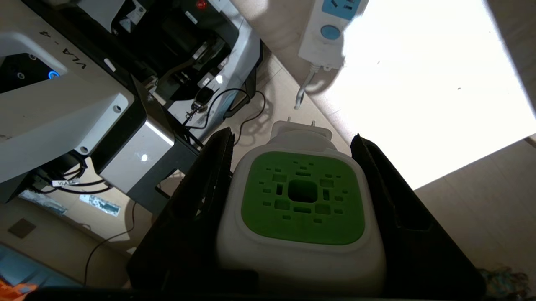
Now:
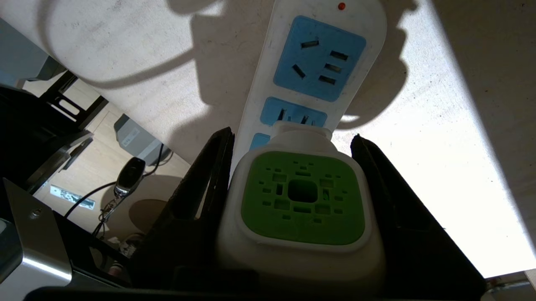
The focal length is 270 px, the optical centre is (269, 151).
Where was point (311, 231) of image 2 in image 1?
on the gripper
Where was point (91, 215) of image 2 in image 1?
[115, 222]
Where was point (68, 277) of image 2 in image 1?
[173, 142]
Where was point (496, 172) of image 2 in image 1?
[486, 12]
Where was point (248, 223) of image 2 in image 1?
on the gripper
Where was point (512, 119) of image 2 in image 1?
out of view
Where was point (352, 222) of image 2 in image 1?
on the gripper
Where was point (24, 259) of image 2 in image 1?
[147, 120]
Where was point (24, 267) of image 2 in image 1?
[146, 126]
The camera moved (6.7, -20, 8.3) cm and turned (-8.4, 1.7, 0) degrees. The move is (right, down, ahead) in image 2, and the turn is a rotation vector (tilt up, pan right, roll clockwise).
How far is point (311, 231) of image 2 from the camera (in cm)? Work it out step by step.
Same point in image 1: it moves with the camera, so can't triangulate
Depth ≈ 7.6 cm
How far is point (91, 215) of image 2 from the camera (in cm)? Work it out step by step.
Same point in image 1: (115, 222)
Lens distortion: small
With the camera's turn undone = (115, 222) rotated by (8.4, -1.7, 0) degrees = (109, 182)
Shift in y = 182 - 215 = -33 px
Pixels from centre = 182 - 151 = 31 px
Depth = (focal length * move down - pixels from centre * move ahead) / shift = (270 * (-20) - 31 * 8.3) / (-33) = (-5400 - 257.3) / (-33) = -5657.3 / (-33) = 171.4 cm
